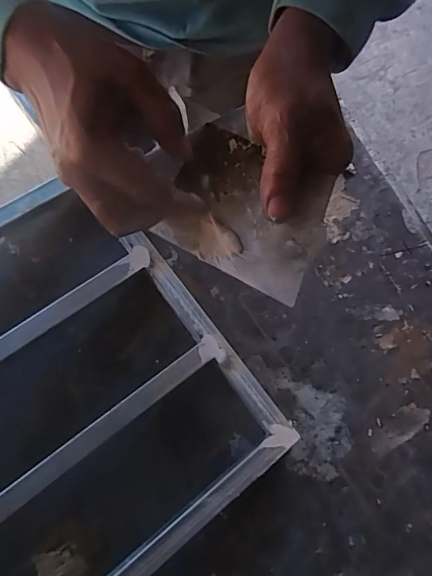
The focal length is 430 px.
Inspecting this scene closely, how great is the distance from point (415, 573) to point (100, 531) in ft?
0.987

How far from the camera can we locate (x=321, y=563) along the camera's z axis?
41.0cm

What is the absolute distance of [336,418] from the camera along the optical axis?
0.437 meters

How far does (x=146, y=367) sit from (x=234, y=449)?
0.120m

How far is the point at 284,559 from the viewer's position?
411 millimetres

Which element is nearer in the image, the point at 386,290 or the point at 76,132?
the point at 76,132

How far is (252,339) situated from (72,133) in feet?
0.887

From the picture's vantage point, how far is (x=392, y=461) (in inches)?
16.91

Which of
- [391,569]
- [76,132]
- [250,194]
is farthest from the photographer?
[391,569]

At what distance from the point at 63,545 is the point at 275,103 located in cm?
42.3

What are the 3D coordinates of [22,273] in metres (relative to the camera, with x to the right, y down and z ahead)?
(-0.204, -0.015, 0.456)

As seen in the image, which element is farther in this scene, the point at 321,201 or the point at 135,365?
the point at 135,365

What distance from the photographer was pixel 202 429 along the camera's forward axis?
0.435m

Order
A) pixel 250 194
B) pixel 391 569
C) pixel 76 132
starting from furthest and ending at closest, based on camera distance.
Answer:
pixel 391 569 > pixel 250 194 > pixel 76 132

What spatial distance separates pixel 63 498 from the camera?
420 mm

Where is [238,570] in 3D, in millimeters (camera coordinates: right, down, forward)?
(21, 266, 408)

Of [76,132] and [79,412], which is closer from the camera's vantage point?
[76,132]

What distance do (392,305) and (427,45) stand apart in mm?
1377

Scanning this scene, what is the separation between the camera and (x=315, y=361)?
1.466 ft

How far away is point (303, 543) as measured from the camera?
1.356 ft

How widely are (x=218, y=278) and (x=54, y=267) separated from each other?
17.6 cm

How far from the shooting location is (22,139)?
1266mm

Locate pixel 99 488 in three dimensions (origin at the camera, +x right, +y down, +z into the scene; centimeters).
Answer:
(-11.4, 19.5, 42.1)
